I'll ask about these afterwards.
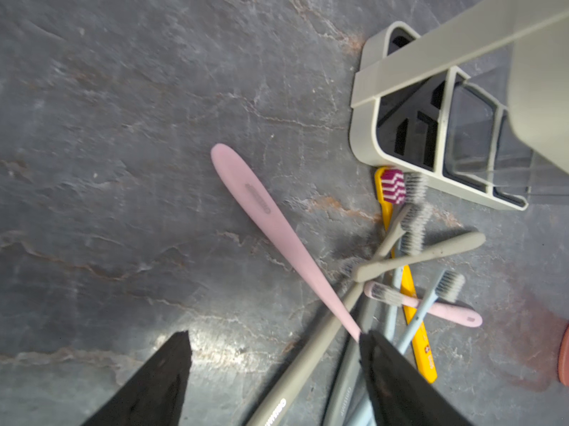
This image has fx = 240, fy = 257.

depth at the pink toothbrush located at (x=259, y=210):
5.0 inches
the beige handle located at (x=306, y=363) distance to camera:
5.8 inches
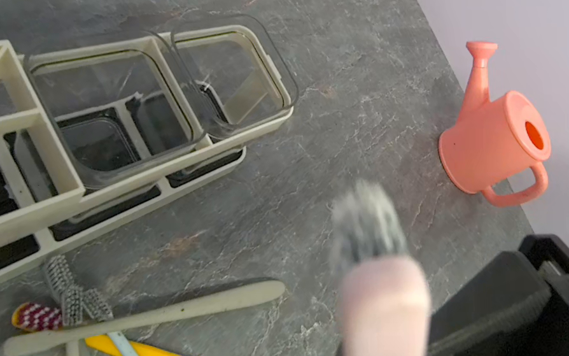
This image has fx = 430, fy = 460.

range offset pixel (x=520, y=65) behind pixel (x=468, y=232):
4.2 inches
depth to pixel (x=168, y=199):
14.0 inches
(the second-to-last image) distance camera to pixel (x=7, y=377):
3.4 inches
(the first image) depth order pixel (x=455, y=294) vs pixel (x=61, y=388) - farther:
pixel (x=455, y=294)
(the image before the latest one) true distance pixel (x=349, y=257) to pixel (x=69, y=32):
7.0 inches
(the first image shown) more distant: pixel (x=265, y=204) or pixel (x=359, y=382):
pixel (x=359, y=382)
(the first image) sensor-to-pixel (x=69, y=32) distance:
3.5 inches
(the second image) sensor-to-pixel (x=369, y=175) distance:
19.1 inches
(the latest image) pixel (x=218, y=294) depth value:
13.6 inches
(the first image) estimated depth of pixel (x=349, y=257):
6.6 inches
